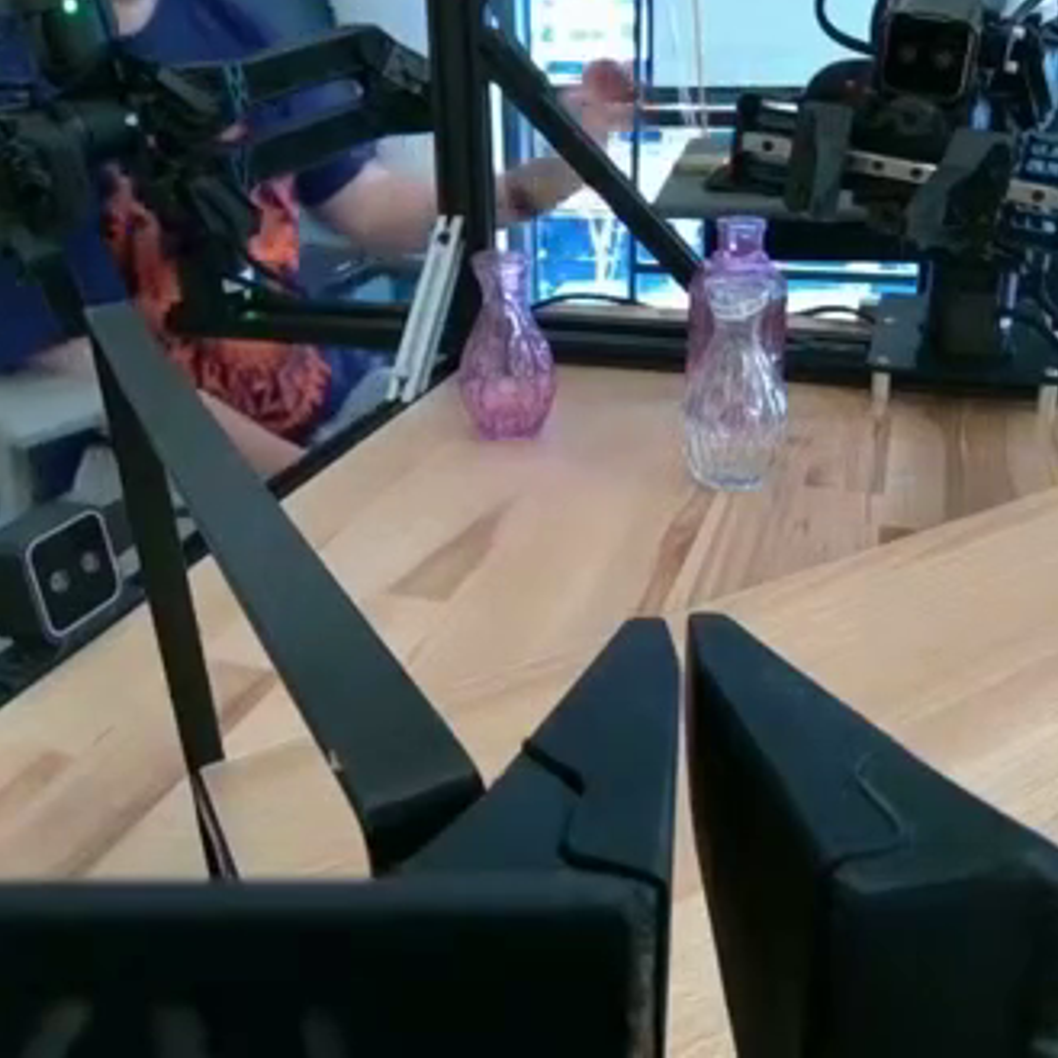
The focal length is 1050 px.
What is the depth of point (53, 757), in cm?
37.8
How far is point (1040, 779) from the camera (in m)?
0.290
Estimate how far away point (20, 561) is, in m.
0.416
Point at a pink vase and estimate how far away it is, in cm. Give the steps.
Pixel: (509, 368)
Edges: (508, 252), (508, 438)
Size in pixels = 438 - 252 = 186 px
True size ≈ 11.3 cm
Distance = focal length * true size / size in pixels = 1050 * 11.3 / 186 = 63.8 cm
